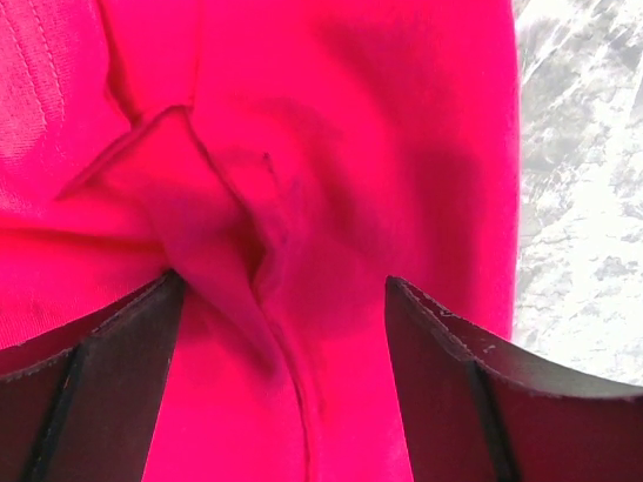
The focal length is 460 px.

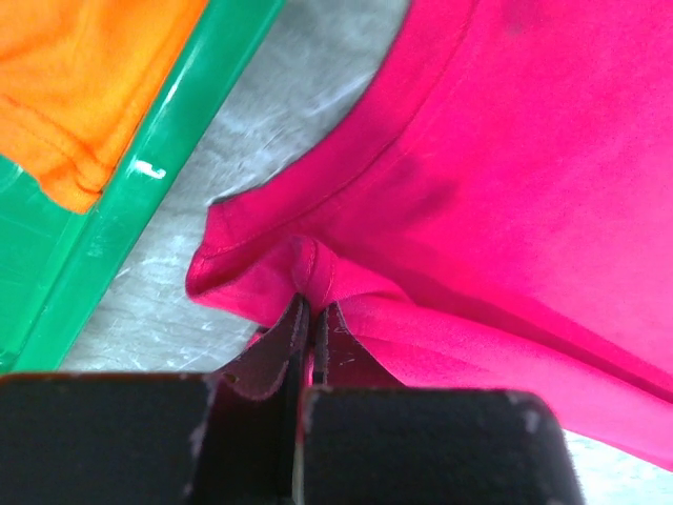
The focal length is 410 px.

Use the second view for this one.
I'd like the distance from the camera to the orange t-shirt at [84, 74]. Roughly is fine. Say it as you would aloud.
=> Thirteen centimetres.
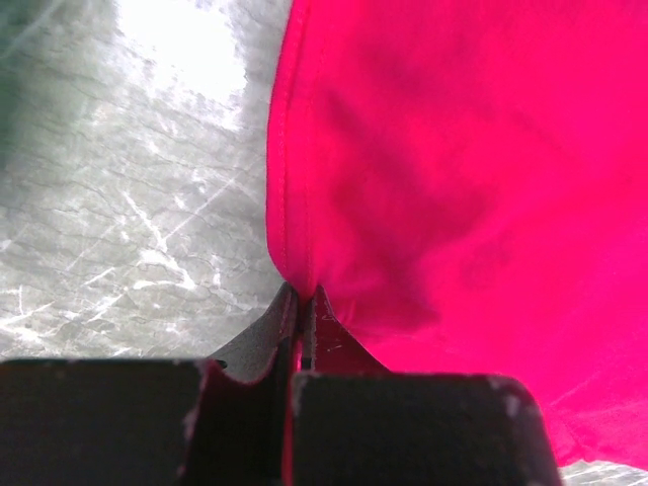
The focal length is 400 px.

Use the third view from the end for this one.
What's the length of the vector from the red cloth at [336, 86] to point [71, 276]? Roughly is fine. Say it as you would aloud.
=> Ten centimetres.
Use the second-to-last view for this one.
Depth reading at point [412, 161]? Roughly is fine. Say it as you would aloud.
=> Seventeen centimetres.
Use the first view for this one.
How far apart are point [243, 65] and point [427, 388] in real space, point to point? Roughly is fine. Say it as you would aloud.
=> Nine centimetres.
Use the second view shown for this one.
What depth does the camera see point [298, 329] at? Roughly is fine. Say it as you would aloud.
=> Eleven centimetres.
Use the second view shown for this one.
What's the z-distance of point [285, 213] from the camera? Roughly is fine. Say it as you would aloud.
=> Seventeen centimetres.
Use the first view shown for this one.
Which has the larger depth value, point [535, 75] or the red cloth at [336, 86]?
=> Point [535, 75].
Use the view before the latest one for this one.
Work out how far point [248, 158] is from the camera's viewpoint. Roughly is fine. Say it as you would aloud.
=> Sixteen centimetres.
